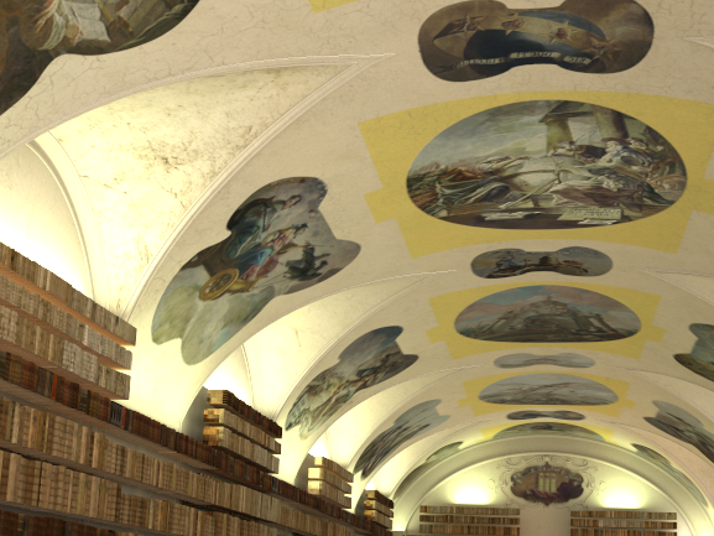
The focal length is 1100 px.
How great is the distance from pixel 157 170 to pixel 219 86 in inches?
66.1

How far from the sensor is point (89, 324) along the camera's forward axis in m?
12.6

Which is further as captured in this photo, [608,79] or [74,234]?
[74,234]

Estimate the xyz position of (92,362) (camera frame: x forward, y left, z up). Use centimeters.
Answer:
(1238, 302, -107)

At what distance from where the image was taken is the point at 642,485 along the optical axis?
36739 millimetres

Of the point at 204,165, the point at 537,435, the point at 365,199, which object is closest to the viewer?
the point at 204,165

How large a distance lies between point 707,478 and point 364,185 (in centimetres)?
2340

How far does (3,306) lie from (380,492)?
27155 millimetres

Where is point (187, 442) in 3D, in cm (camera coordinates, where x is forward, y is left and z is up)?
(1556, 244, -250)

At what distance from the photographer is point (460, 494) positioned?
1482 inches

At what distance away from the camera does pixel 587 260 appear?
19.0m

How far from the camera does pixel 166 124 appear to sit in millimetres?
12657

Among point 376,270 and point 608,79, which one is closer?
point 608,79

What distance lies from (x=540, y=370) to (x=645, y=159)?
1400cm

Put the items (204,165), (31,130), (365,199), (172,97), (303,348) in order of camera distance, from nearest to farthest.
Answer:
(31,130), (172,97), (204,165), (365,199), (303,348)

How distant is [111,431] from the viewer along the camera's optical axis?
13.5 metres

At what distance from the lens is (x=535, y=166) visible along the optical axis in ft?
50.0

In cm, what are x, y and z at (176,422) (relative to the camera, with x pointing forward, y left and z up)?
(1676, 279, -239)

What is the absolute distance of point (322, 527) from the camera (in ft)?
80.8

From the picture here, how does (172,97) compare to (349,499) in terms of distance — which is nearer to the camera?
(172,97)

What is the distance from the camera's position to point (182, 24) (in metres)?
10.4

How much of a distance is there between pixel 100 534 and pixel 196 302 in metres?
3.99

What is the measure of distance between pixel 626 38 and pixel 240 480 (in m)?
10.4
